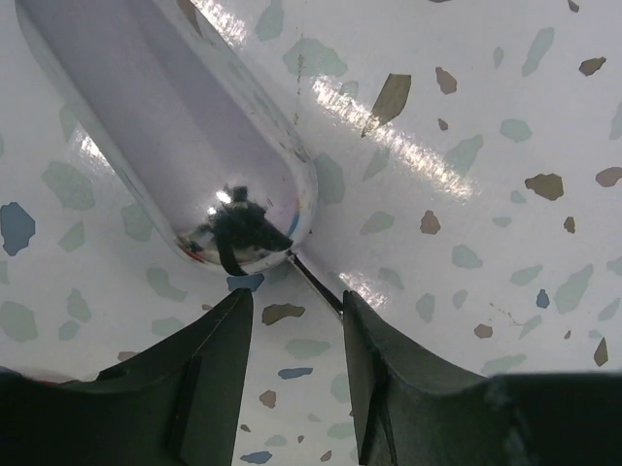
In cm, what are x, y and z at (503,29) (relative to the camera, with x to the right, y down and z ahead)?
(6.8, -7.5, 13.7)

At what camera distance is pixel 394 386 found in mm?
62

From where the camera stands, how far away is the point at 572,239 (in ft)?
0.559

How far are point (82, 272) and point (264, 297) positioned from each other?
0.074m

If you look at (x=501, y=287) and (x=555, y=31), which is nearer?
(x=555, y=31)

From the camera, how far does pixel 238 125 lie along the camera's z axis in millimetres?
111

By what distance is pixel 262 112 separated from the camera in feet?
0.386

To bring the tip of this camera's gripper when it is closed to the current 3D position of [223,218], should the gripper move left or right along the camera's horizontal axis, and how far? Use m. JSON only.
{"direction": "left", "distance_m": 0.020}

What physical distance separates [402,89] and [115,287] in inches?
5.48

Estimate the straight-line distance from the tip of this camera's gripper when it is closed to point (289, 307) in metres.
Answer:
0.021

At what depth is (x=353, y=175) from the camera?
150 mm

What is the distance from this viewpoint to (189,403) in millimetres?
73

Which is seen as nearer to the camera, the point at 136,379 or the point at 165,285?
the point at 136,379

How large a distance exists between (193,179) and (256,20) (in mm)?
62

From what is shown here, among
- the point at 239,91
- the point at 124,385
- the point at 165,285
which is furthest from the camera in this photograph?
the point at 165,285

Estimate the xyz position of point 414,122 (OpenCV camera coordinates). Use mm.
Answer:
(37, -44, 145)

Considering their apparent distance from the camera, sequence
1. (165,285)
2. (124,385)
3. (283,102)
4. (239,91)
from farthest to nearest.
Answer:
(165,285) > (283,102) > (239,91) > (124,385)

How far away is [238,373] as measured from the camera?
0.393 feet

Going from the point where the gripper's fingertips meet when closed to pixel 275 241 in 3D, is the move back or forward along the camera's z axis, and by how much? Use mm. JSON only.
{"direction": "back", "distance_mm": 29}

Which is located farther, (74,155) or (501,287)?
(501,287)

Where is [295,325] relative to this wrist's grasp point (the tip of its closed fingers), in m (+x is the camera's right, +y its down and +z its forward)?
(-0.001, 0.016, 0.023)

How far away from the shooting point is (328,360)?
17.9cm

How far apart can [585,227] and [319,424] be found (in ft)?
0.519

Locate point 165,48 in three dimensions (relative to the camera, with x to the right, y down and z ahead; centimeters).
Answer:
(-4.6, -5.7, 11.4)

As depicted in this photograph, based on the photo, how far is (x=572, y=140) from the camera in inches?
6.07
